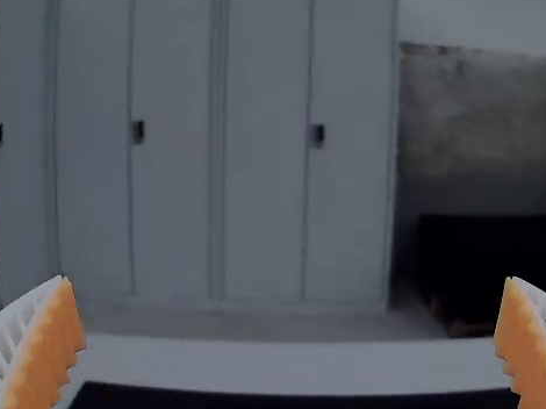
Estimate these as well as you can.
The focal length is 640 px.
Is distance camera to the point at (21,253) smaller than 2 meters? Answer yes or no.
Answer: No.
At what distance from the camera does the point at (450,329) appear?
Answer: The point at (450,329) sits about 3.26 meters away.
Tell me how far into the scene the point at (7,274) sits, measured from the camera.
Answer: It's about 3.28 meters away.
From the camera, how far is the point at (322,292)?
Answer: I'd estimate 3.65 meters.
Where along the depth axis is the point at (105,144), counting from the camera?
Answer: Depth: 3.54 meters.
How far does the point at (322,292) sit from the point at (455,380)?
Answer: Somewhere around 2.67 meters.
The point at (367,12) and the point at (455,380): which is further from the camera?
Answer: Probably the point at (367,12).
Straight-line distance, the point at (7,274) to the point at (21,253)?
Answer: 0.16 meters
